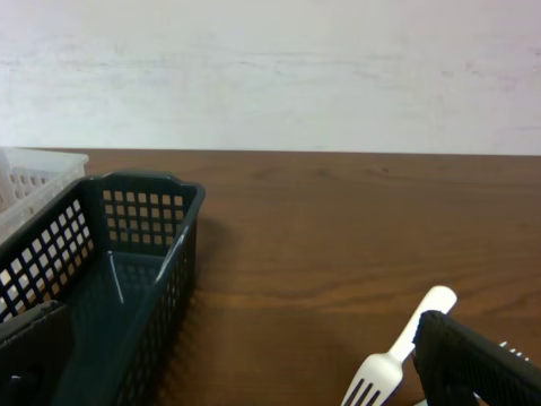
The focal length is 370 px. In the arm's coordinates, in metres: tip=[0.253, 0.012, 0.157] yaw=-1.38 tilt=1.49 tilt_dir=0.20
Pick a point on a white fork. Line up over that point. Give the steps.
White fork: pixel (377, 378)
Spot straight below the gripper: below the image
Offset right in the image: about 0.085 m
Offset up in the image: about 0.096 m
Image right, in the arm's axes = (cos(yaw), sin(yaw)) = (cos(-1.38), sin(-1.38)) = (0.190, -0.982)
Image up, in the arm's axes = (-sin(yaw), cos(yaw)) = (0.982, 0.190)
Move = offset right * image right + offset up * image up = 0.085 * (0.190, -0.982) + 0.096 * (0.982, 0.190) = (0.110, -0.065) m
Goal = tip + move = (0.253, 0.012) + (0.110, -0.065) = (0.363, -0.053) m
Length of the move = sqrt(0.110^2 + (-0.065)^2) = 0.128 m
Lined up to begin with (within 0.02 m)? 0.128 >= 0.02, so no
